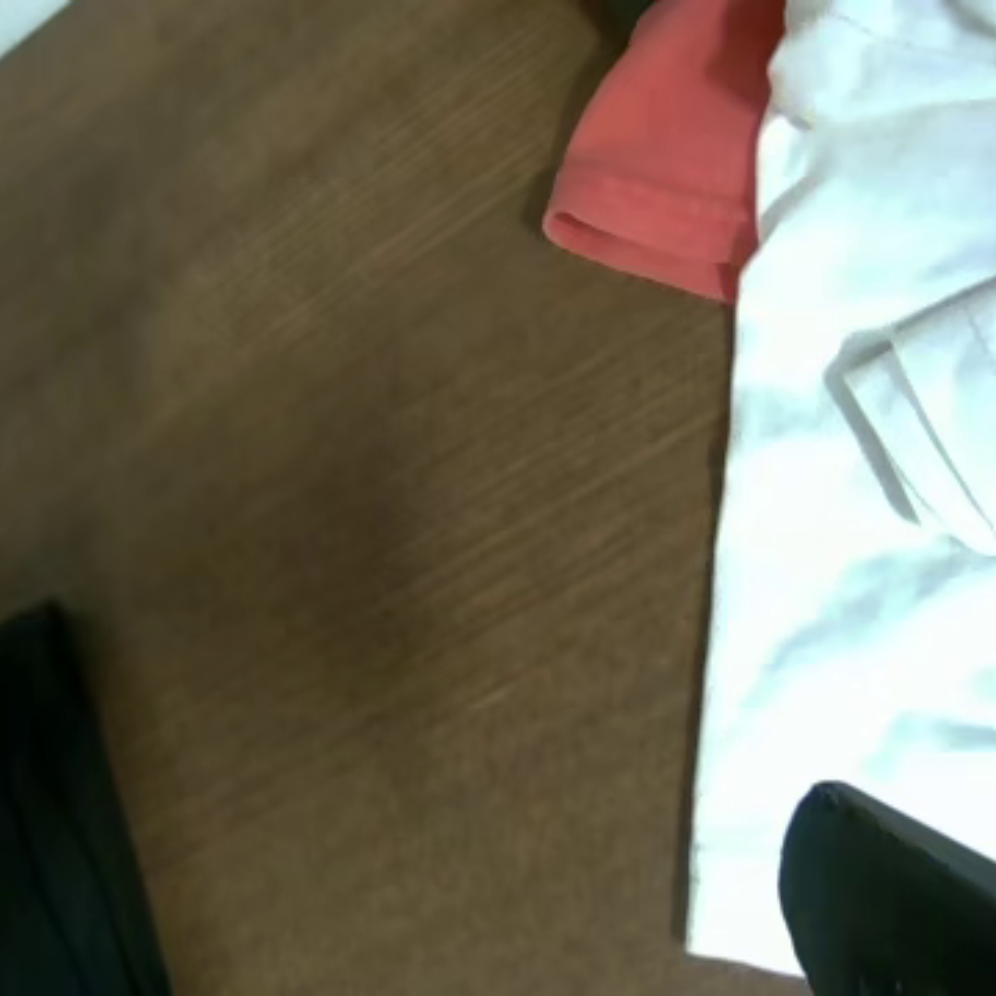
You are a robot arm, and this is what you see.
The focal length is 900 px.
up-down alignment to the red garment @ [654, 195], tool frame ... up: 1.9 in
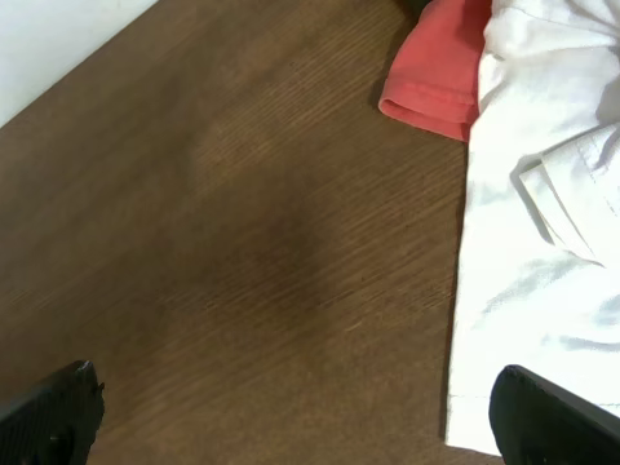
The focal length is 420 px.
up-down alignment to the white garment @ [590, 181], tool frame ... up: 0.8 in
